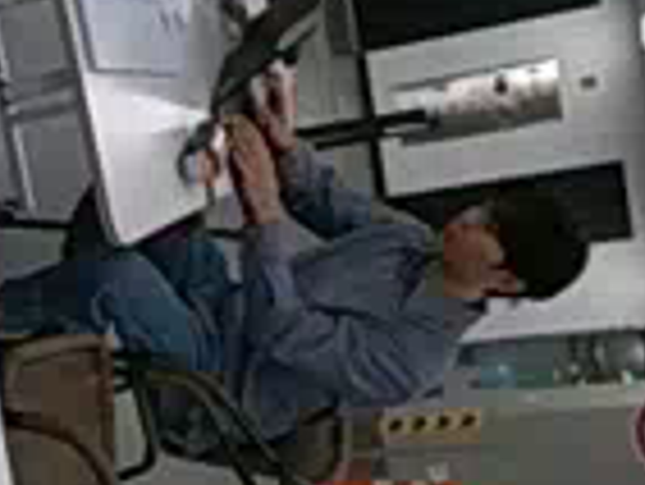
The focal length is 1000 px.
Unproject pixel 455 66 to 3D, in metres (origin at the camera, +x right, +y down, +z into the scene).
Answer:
(1.001, -1.410, 8.370)

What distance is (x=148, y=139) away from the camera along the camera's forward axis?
1278 millimetres

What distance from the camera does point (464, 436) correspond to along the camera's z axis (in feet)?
24.82

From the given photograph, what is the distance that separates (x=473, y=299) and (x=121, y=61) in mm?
1029

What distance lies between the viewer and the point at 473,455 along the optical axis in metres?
7.57

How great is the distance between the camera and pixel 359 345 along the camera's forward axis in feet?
6.34

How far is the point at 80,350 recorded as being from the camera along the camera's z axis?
162.7cm

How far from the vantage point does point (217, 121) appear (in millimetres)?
1544

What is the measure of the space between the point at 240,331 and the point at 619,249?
6977 mm

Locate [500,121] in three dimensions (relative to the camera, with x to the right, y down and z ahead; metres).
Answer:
(1.355, -0.966, 8.406)

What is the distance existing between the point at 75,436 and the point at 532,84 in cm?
750.5

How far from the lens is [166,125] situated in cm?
136.2

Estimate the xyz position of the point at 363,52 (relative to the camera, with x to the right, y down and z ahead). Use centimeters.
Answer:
(28.9, -155.4, 840.4)

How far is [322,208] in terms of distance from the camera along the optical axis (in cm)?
221.9

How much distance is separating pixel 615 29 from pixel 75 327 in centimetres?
723.7

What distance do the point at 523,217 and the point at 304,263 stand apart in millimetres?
446

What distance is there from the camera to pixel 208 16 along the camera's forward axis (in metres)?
1.65
